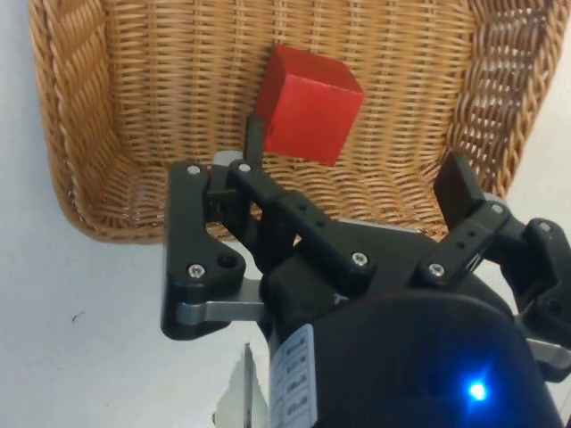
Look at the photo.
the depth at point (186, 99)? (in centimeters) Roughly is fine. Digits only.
36
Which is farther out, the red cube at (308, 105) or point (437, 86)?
point (437, 86)
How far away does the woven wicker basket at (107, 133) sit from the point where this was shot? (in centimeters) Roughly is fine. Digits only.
35
